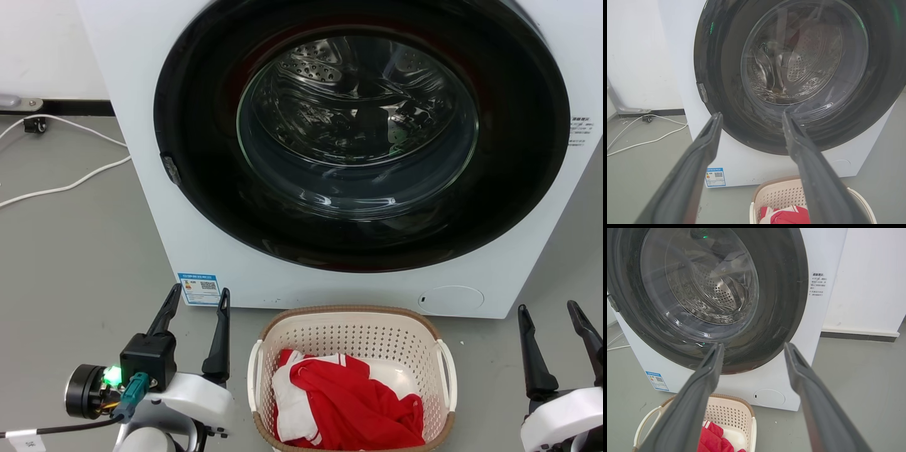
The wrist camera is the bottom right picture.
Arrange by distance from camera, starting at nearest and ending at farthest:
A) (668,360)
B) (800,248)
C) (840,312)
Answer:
(800,248)
(668,360)
(840,312)

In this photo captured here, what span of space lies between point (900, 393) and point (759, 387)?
654 mm

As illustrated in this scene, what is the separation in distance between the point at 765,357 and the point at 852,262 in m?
0.762

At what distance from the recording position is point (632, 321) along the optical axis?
0.414 meters

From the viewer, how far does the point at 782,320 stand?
0.332 metres

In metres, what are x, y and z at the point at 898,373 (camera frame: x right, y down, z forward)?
(0.718, 0.170, 0.780)

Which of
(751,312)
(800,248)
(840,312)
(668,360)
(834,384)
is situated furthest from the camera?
(840,312)

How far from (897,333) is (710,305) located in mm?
1155

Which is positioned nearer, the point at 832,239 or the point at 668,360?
the point at 832,239

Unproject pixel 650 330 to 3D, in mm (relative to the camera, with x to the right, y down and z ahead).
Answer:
(-308, -27, 428)

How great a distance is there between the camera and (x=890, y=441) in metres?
0.522

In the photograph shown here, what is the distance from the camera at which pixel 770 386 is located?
1.738ft

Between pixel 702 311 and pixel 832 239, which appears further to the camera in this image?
pixel 702 311

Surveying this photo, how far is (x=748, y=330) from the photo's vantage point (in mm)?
387

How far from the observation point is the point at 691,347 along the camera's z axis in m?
0.446

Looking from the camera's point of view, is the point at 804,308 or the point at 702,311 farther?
the point at 702,311

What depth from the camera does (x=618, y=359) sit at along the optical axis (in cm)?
88.3

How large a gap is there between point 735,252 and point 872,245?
781 mm

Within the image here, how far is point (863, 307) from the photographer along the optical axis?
2.997ft

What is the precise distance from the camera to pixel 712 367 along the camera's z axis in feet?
0.290

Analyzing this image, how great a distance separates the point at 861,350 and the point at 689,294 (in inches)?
39.08

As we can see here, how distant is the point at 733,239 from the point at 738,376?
1.280 ft

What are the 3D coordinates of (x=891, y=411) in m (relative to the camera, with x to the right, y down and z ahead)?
(0.540, 0.285, 0.614)
